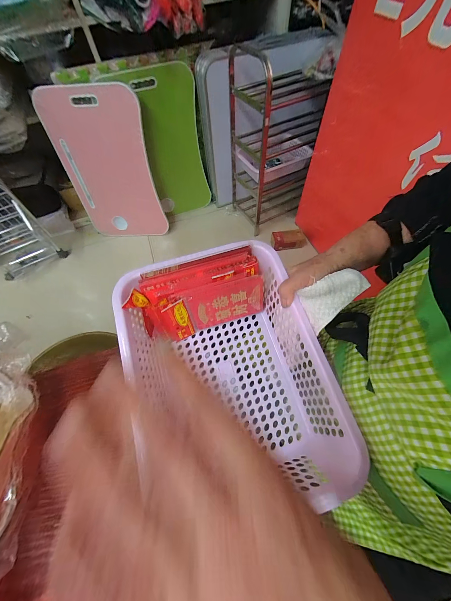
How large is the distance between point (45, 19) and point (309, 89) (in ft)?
3.045

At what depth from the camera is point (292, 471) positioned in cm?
29.4

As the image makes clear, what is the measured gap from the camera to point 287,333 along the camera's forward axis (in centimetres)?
34.7

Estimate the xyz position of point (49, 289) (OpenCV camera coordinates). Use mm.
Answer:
(-961, -62, 1260)

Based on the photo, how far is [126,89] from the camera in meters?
0.859

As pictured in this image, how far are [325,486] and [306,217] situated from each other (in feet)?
3.655

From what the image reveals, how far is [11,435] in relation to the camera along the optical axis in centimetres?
24.7

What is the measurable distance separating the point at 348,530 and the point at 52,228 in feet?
5.532

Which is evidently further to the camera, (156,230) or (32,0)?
(156,230)

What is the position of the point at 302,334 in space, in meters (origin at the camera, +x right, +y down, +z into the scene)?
(0.107, 0.047, 0.320)

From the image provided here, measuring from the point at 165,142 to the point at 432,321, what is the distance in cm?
132.3

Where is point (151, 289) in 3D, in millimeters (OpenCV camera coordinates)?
(-107, -16, 333)

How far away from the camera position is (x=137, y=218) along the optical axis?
4.167 feet

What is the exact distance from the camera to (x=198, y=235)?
1.323m

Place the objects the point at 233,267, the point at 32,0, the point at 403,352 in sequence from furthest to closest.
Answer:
1. the point at 32,0
2. the point at 233,267
3. the point at 403,352

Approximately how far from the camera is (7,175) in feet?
3.724

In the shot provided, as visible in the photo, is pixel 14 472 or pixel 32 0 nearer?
pixel 14 472

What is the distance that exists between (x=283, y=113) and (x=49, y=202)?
4.243ft

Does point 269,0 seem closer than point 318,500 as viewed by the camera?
No

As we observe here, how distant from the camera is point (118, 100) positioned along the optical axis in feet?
2.837

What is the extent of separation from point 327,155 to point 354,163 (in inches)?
4.89

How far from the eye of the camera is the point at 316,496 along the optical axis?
0.246 m

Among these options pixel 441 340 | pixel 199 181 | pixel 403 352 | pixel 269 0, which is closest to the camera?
pixel 441 340
